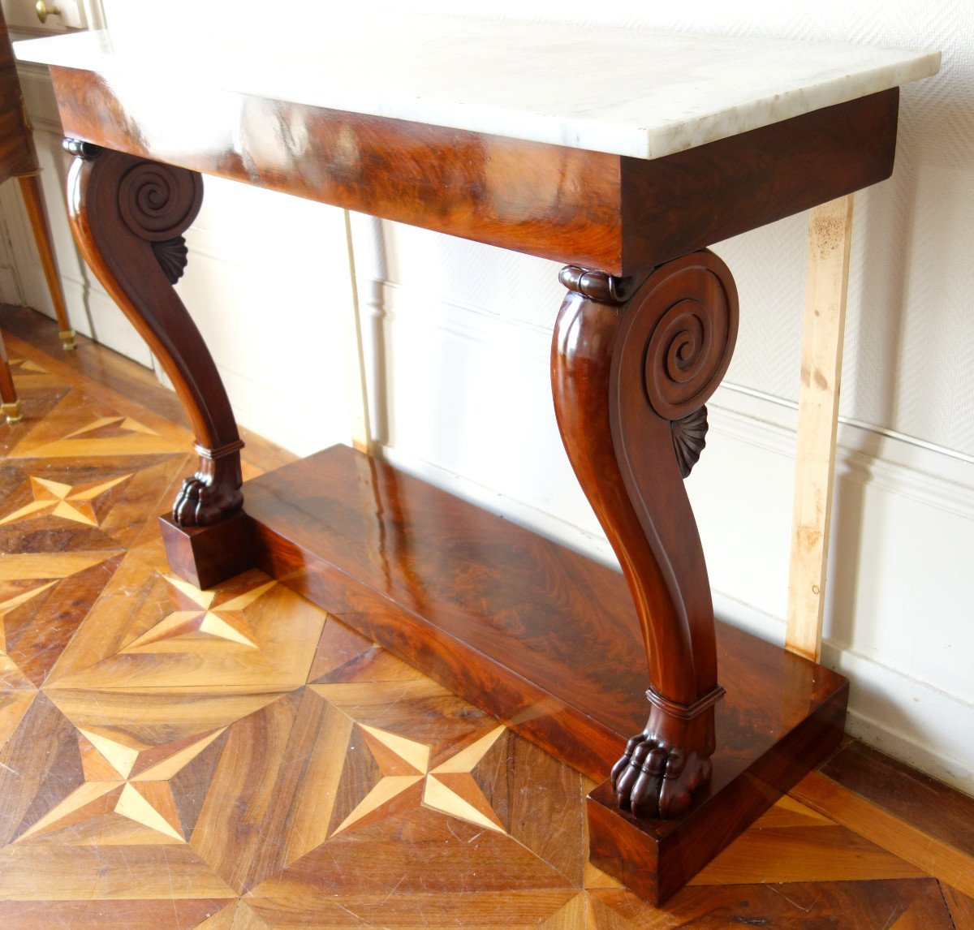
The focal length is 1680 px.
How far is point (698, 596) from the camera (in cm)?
208.9
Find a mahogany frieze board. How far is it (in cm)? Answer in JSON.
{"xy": [495, 166], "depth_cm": 188.7}
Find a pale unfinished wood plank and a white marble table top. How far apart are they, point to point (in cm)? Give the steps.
Pale unfinished wood plank: pixel (816, 419), depth ≈ 221.9 cm
White marble table top: pixel (506, 75), depth ≈ 198.5 cm
Offset in the image plane ≈ 57.7 cm
Depth offset = 221.9 − 198.5 = 23.4 cm
Total distance = √(offset in the image plane² + depth offset²) = √(57.7² + 23.4²) = 62.3 cm
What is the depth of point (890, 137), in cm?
203.6
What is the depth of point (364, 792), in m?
2.365
